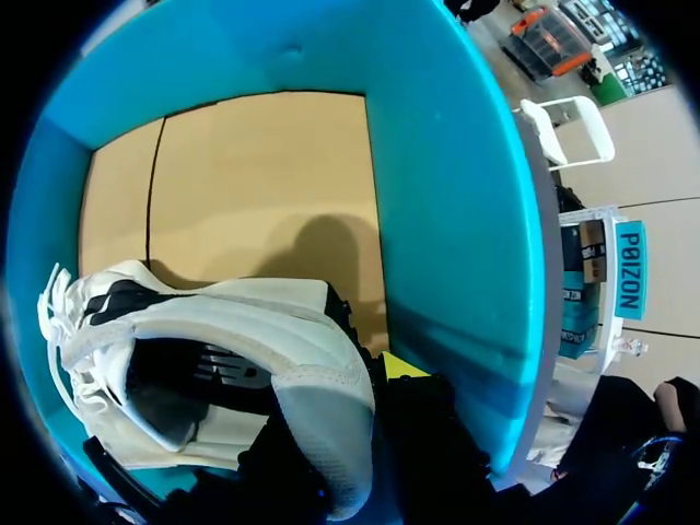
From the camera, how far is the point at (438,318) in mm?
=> It's roughly 115 millimetres from the lens.
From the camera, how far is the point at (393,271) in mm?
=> It's roughly 168 millimetres from the lens.
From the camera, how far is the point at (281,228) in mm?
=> It's roughly 166 millimetres from the lens.
